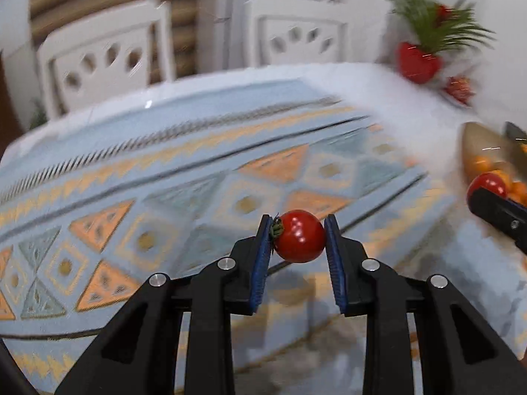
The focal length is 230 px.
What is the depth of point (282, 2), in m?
0.50
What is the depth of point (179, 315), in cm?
6.3
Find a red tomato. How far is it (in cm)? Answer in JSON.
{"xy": [302, 239], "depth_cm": 10.6}
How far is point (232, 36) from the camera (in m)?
0.90
